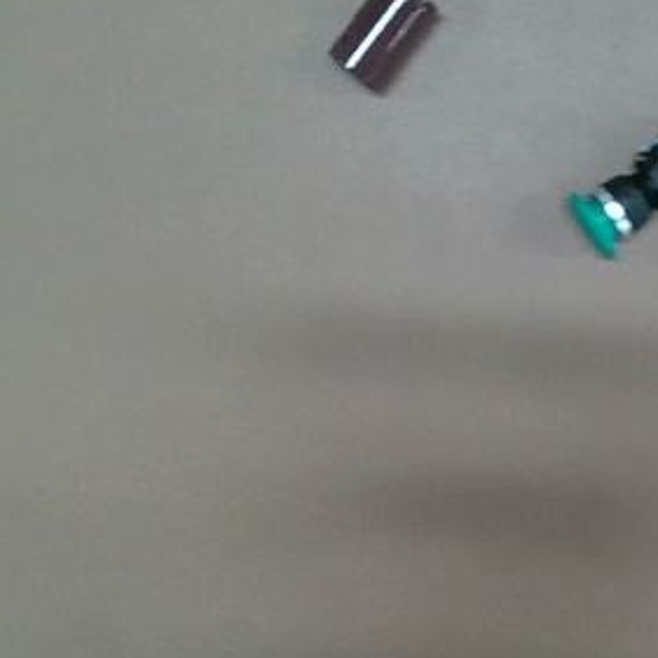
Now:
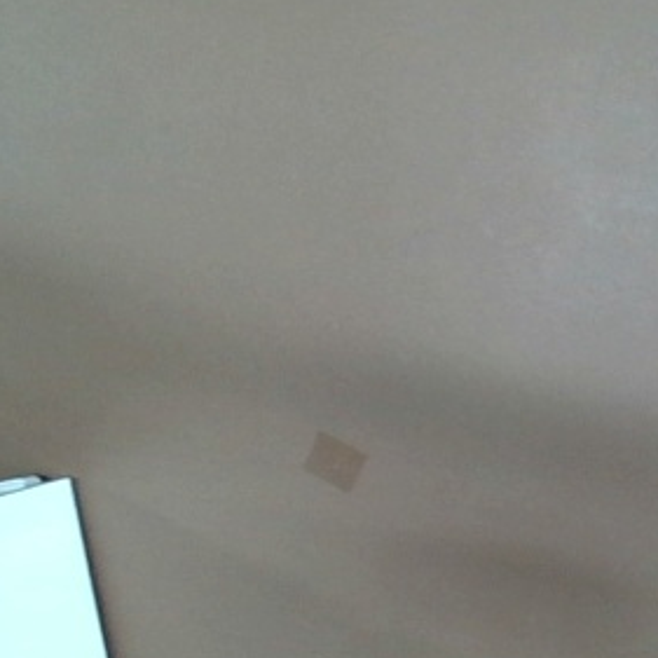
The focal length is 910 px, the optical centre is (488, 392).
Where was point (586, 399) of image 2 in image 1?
[99, 223]
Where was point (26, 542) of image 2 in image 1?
out of view
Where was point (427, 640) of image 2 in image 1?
[9, 478]
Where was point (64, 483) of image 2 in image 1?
out of view
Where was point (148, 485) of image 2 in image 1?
out of view
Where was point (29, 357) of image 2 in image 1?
out of view
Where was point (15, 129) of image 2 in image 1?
out of view
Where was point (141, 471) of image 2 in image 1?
out of view
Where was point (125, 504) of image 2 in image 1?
out of view
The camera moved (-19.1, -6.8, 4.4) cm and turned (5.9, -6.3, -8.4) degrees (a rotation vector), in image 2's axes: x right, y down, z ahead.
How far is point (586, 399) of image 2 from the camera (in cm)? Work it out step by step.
Match in image 1: (99, 223)
Lens distortion: small
With the camera's turn undone = (99, 223) rotated by (-5.9, 6.3, 8.4) degrees = (238, 278)
Disparity in x = 238 - 586 = -348 px
Pixels from centre = 238 - 488 = -250 px
Depth = (focal length * move right - pixels from centre * move ahead) / disparity = (910 * (-19.1) - (-250) * 4.4) / (-348) = (-17381 - (-1100)) / (-348) = -16281 / (-348) = 46.8 cm
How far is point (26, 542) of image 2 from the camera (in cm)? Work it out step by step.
Match in image 1: out of view, so can't triangulate
Depth by eye ~ 46.9 cm
